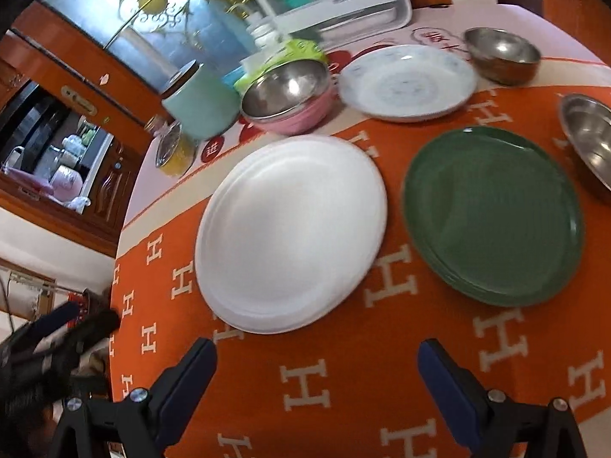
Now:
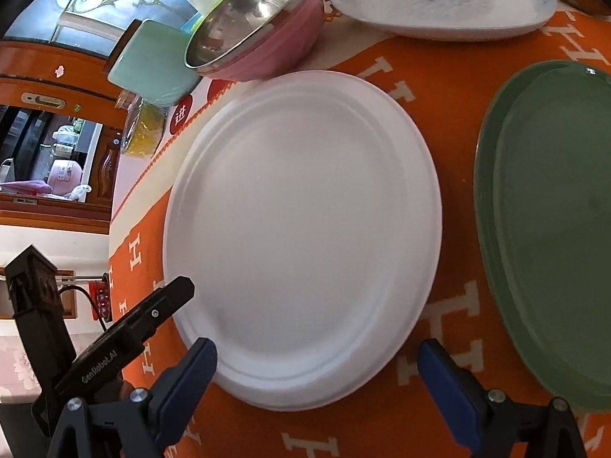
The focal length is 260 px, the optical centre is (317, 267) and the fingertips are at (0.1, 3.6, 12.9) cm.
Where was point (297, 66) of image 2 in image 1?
[311, 130]
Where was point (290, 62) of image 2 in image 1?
[308, 127]
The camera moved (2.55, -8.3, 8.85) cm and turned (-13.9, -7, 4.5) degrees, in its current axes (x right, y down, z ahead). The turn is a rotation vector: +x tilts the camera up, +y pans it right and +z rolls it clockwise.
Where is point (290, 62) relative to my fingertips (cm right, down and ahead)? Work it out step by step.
Match in image 1: (308, 127)
Lens distortion: too large to triangulate
Depth ≈ 14.9 cm
Right of the camera ≈ -2.0 cm
Down from the camera ≈ -15.3 cm
From the fingertips = (right, down, depth) - fingertips = (-2.0, -15.3, 14.9) - (0.1, 3.6, 12.9) = (-2.1, -18.9, 2.0) cm
Between the fingers? no
